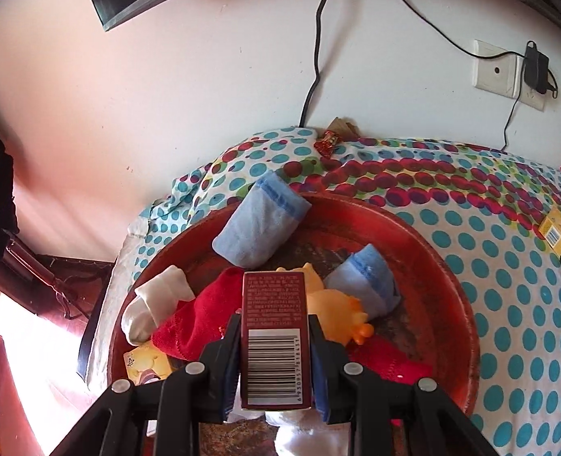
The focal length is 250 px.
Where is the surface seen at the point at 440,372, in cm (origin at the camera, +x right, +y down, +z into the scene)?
(13.5, 11.5, 14.9)

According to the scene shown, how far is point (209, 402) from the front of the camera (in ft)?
0.198

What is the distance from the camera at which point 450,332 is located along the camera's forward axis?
15.7cm

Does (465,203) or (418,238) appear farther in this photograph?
(465,203)

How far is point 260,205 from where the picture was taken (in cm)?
22.6

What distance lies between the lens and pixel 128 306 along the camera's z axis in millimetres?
193

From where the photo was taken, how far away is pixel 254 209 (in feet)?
0.746

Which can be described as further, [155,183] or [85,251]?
[85,251]

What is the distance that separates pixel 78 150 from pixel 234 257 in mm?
638

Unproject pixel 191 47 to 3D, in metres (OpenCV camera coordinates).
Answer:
(-0.139, -0.301, 0.311)

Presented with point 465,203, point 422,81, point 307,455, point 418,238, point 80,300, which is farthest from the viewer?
point 80,300

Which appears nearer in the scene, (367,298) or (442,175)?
(367,298)

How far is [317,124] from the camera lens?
39.7 cm

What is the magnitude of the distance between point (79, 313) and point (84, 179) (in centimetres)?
91.6

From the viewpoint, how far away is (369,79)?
315 millimetres

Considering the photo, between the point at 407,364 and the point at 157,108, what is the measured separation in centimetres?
53.5

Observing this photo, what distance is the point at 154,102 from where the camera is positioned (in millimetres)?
396

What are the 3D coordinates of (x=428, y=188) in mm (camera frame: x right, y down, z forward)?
(197, -58, 288)

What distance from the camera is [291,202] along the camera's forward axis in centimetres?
22.6

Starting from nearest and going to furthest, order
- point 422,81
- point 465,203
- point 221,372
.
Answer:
point 221,372 < point 465,203 < point 422,81

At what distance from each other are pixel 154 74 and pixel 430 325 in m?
0.542

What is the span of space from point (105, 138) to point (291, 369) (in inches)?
25.28

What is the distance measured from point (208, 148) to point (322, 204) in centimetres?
31.6
